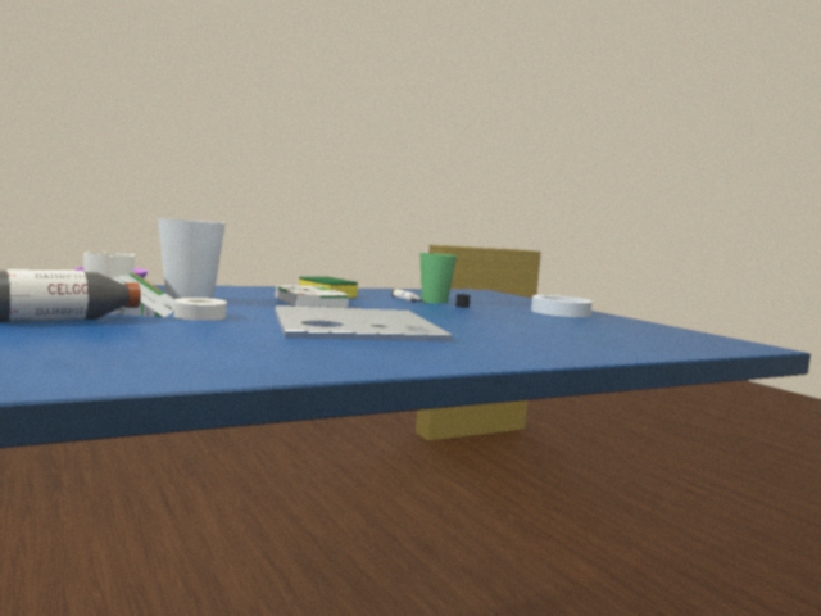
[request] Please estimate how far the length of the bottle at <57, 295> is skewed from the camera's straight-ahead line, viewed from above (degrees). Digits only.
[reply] 52
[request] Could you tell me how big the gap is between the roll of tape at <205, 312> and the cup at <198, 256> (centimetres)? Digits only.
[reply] 8.2
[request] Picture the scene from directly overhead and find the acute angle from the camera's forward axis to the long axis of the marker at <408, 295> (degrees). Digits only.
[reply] 29
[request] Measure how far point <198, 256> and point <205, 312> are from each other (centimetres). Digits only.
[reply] 14.9
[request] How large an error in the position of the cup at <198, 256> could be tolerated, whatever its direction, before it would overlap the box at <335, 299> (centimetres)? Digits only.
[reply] 10.4
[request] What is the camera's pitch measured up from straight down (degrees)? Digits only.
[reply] 83
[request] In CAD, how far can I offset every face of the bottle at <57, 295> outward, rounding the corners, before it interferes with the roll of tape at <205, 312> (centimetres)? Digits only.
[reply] 4.4
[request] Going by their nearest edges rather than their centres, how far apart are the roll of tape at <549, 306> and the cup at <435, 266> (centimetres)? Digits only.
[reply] 14.2
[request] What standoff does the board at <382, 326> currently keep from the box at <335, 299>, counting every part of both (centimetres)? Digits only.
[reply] 4.8
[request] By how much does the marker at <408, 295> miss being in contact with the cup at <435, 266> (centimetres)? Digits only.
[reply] 1.6
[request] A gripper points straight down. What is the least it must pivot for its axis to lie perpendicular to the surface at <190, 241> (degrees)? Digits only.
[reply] 83
